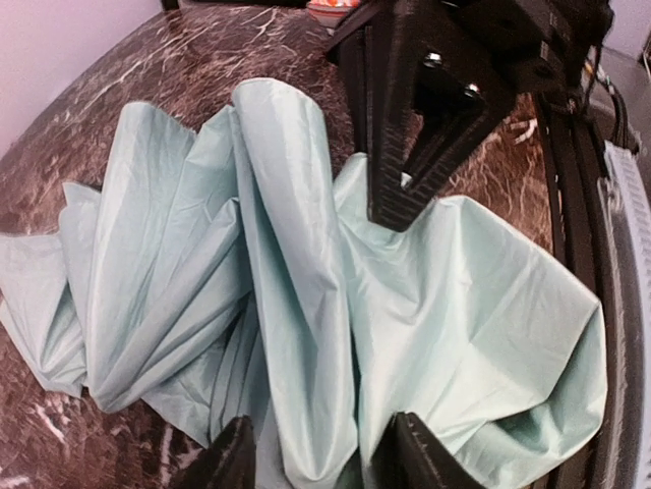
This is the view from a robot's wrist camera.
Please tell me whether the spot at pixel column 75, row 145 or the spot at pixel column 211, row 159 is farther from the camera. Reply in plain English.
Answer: The spot at pixel column 75, row 145, by depth.
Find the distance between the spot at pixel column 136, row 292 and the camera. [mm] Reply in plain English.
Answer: It's about 131 millimetres away.
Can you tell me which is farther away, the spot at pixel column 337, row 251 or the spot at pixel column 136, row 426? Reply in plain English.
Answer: It's the spot at pixel column 136, row 426.
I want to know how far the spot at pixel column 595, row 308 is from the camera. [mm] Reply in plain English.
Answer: Around 93 millimetres.
